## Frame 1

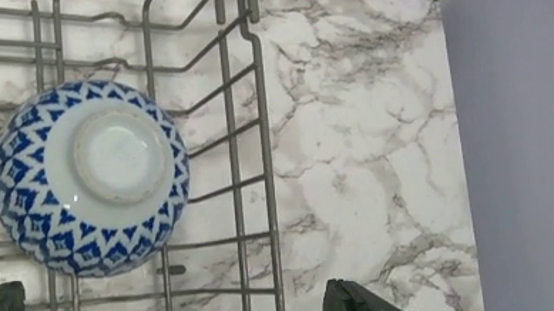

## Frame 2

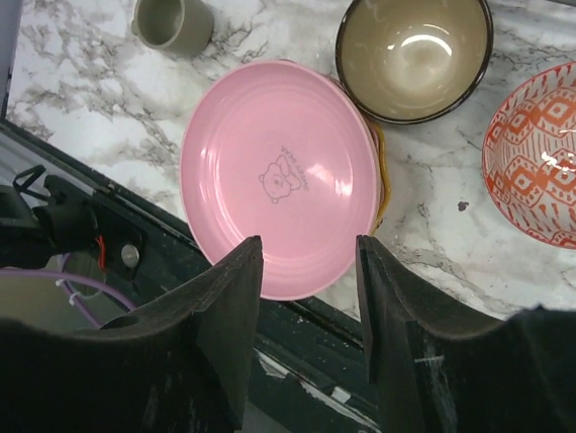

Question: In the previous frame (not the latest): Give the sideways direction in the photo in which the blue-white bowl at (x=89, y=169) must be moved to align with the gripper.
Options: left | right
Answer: right

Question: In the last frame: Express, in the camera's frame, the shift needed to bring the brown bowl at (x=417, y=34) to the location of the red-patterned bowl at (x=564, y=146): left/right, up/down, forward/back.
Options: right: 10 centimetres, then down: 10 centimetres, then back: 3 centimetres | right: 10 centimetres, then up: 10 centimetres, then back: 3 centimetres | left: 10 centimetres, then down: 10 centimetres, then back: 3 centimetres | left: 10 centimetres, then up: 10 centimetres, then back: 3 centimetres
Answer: right: 10 centimetres, then down: 10 centimetres, then back: 3 centimetres

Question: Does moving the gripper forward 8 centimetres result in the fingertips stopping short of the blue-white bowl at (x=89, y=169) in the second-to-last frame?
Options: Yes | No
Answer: Yes

